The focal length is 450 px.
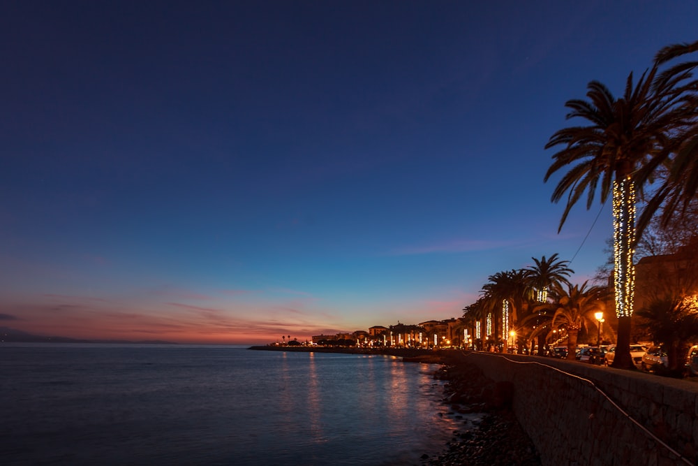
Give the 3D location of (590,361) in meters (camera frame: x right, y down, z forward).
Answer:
(17.55, 9.35, 33.06)

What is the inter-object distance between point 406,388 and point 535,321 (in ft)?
58.0

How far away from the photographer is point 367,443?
24.2 metres

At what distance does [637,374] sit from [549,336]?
44717mm

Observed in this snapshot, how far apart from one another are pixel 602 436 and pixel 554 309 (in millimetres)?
28753

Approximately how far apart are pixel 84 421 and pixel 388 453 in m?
23.6

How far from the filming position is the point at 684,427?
6.26 m

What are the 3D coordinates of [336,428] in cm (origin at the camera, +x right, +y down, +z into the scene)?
(-82, 1240, 2881)

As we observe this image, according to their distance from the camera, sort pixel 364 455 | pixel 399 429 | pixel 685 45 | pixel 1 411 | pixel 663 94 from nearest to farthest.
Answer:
1. pixel 685 45
2. pixel 663 94
3. pixel 364 455
4. pixel 399 429
5. pixel 1 411

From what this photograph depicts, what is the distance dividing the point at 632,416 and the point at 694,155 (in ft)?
24.8

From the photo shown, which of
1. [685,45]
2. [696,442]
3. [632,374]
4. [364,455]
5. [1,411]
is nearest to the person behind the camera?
[696,442]

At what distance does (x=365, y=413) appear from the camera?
1372 inches

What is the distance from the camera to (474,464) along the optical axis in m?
17.0

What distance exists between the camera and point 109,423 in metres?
31.9

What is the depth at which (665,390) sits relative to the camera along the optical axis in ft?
22.4

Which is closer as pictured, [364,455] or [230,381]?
[364,455]

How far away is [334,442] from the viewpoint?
971 inches

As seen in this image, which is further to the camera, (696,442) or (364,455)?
(364,455)

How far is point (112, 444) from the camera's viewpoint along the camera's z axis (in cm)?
2516

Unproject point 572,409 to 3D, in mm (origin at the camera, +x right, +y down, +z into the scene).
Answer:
(5903, 4674, 12023)

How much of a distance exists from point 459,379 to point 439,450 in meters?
31.6

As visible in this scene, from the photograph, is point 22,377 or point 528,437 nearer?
point 528,437

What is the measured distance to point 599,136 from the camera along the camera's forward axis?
19484 mm
